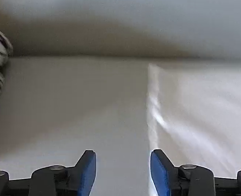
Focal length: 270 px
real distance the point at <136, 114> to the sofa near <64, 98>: 11.6 centimeters
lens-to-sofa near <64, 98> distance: 41.1 centimeters
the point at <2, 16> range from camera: 48.8 centimeters
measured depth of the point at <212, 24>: 42.8 centimeters
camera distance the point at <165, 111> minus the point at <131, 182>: 6.4 centimeters
